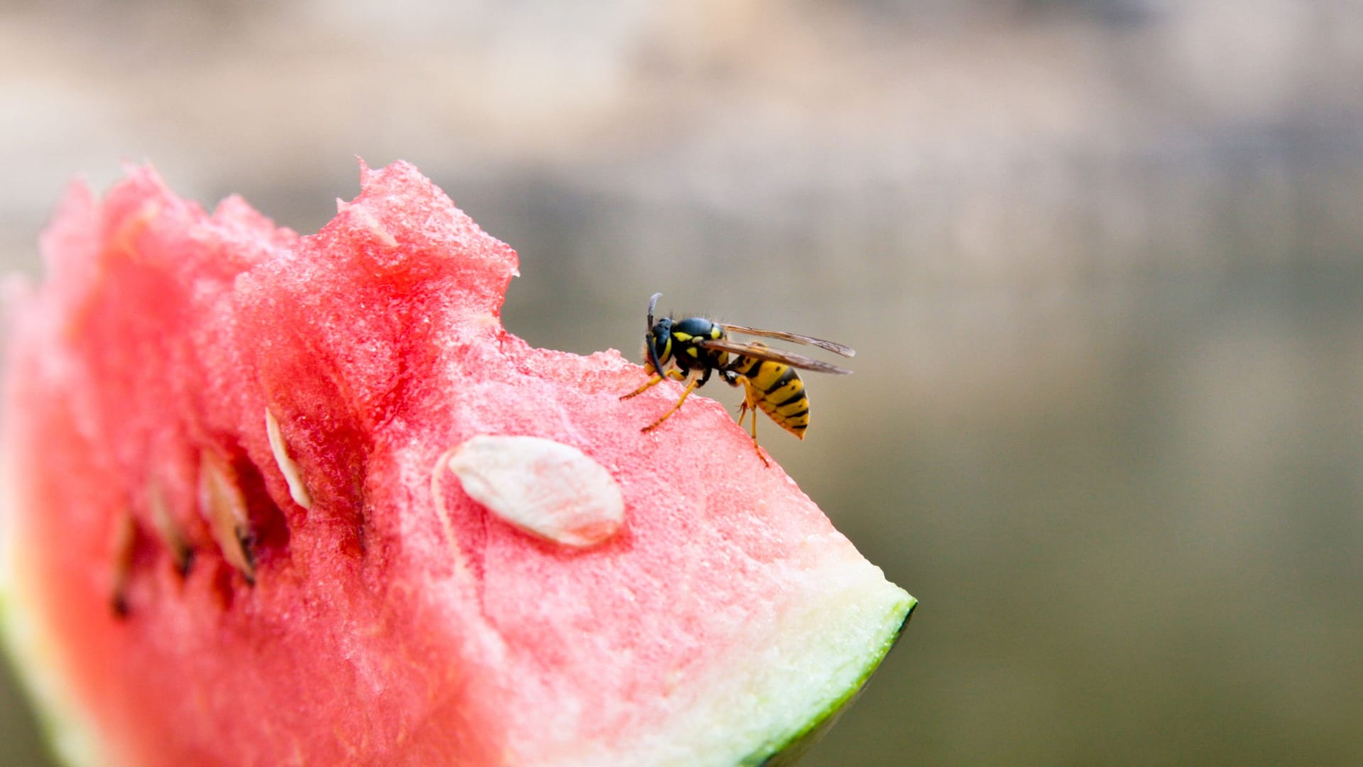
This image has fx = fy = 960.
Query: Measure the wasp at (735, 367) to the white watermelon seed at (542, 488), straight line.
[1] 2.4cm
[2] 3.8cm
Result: 1
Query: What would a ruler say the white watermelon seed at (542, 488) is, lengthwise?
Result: 1.1cm
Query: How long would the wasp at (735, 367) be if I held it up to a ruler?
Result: 1.6cm
